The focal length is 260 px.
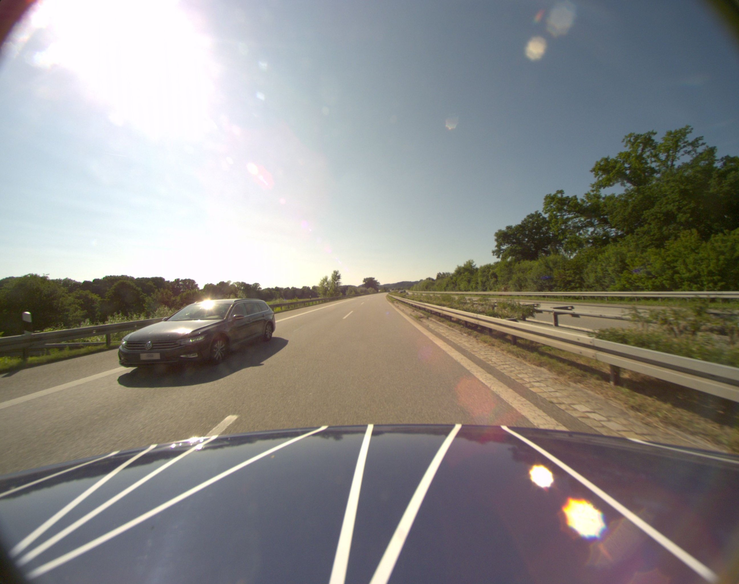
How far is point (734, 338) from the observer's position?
9.76 ft

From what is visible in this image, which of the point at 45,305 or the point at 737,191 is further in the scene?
the point at 45,305

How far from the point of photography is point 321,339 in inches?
368

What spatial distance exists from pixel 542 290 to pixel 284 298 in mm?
35217

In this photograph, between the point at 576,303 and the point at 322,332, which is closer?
the point at 322,332

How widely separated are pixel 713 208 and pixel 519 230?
120 ft

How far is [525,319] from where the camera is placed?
23.0 ft

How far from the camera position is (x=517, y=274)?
122 feet

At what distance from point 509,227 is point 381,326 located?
210 feet

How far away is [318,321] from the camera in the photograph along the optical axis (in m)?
15.1

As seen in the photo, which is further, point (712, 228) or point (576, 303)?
point (712, 228)

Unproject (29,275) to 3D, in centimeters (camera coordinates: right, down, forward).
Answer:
(-7023, -388, 5331)

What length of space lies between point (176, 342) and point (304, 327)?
751 centimetres

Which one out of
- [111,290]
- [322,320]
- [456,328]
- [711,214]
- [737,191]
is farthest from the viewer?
[111,290]

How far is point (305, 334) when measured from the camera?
10.6m

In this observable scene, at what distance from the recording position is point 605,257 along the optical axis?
21.7m

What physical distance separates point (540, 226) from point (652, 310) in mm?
55687

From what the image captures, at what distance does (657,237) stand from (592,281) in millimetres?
11156

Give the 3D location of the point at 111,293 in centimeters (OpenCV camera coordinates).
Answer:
(-6665, -41, 6654)

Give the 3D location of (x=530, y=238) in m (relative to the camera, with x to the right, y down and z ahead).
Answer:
(37.78, -13.39, 61.43)

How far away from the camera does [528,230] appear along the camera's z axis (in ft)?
208

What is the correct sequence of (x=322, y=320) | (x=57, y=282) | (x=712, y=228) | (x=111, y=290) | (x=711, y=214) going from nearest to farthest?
(x=322, y=320)
(x=712, y=228)
(x=711, y=214)
(x=57, y=282)
(x=111, y=290)

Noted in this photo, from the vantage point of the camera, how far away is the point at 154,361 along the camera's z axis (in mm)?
5216
